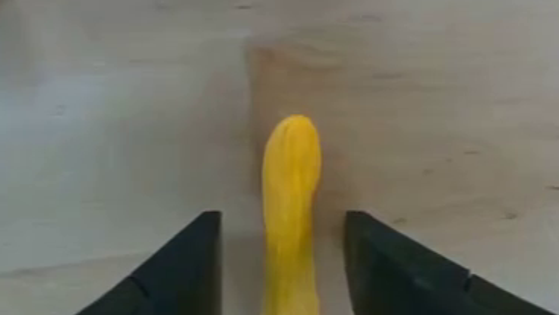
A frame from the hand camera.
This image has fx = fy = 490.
How far does the surface at (363, 280) lie from the point of view of this shot? Roughly is fine. Reply in plain English.
The camera is 94 mm from the surface at (363, 280).
What's the distance from my viewpoint to the surface at (107, 159)? Roughly is fine. Reply in plain English.
The camera is 109 mm from the surface at (107, 159).
Camera distance of the surface at (391, 203)? Roughly is fine. Reply in plain English.
The camera is 109 mm from the surface at (391, 203).
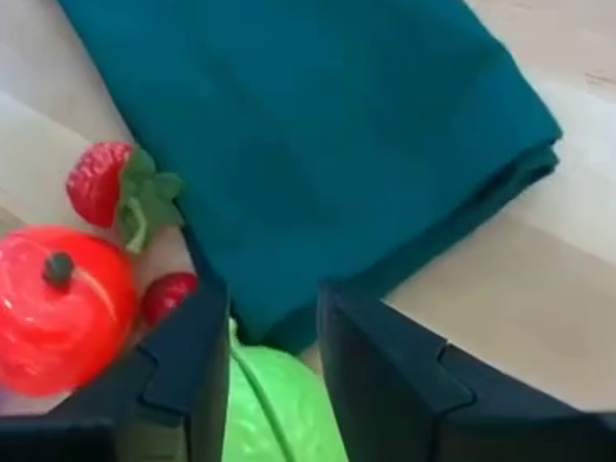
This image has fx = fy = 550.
How far does the surface at (531, 271) lie from the point of view of this shot? Roughly is fine. Reply in plain English.
The camera is 177 mm from the surface at (531, 271).
What's the distance from my viewpoint to the surface at (249, 15)? Roughly is fine. Reply in plain English.
The camera is 190 mm from the surface at (249, 15).
Camera distance of the surface at (532, 256)? Roughly is fine. Reply in plain English.
The camera is 177 mm from the surface at (532, 256).
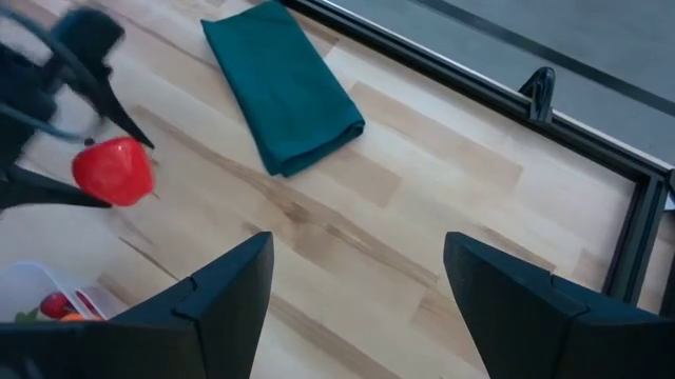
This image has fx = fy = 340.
How far does the surface at (496, 42) lie from the point of view of this shot? Roughly is fine. Reply in plain English.
The camera is 1553 mm from the surface at (496, 42).
What's the distance from my viewpoint to the surface at (231, 163)? Roughly is fine. Reply in plain English.
The camera is 386 mm from the surface at (231, 163).
Camera distance of the surface at (139, 273)? Roughly is fine. Reply in plain English.
The camera is 340 mm from the surface at (139, 273).
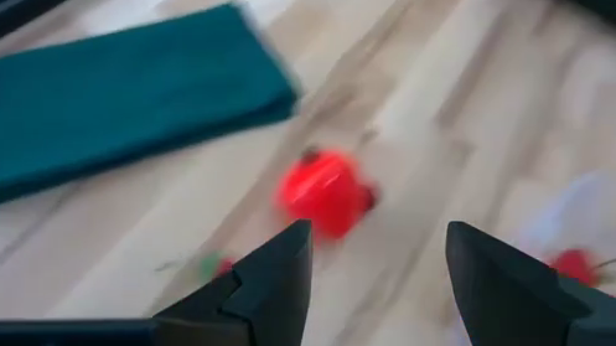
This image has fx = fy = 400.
How far does the surface at (418, 123) lie from the point of view of this shot? Roughly is fine. Reply in plain English.
The camera is 353 mm from the surface at (418, 123).
What's the distance from my viewpoint to the surface at (67, 266)? Roughly is fine. Reply in plain English.
The camera is 262 mm from the surface at (67, 266).
Camera distance of the surface at (196, 57)? Roughly is fine. Reply in plain English.
The camera is 337 mm from the surface at (196, 57).
